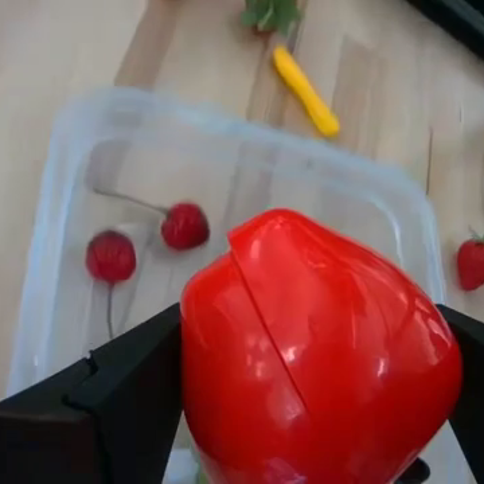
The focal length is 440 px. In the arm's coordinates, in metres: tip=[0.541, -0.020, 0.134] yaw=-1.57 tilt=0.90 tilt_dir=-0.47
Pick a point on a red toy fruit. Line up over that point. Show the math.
Red toy fruit: at (320, 356)
Where the gripper would land: (308, 322)
Offset right in the image ≈ -0.016 m (measured in the arm's xy plane; from this camera angle, the point appears right of the landing spot)
Offset up in the image ≈ -0.014 m
Image right, in the arm's axes = (cos(yaw), sin(yaw)) = (cos(-1.57), sin(-1.57)) = (0.001, -1.000)
Image up, in the arm's axes = (-sin(yaw), cos(yaw)) = (1.000, 0.001)
Move = offset right × image right + offset up × image up = -0.016 × (0.001, -1.000) + (-0.014) × (1.000, 0.001) = (-0.014, 0.016) m
New position = tip + move = (0.541, -0.020) + (-0.014, 0.016) = (0.527, -0.004) m
Distance to move = √((-0.014)² + 0.016²) = 0.021 m
Lined up to begin with (within 0.02 m)? 0.021 ≥ 0.02, so no
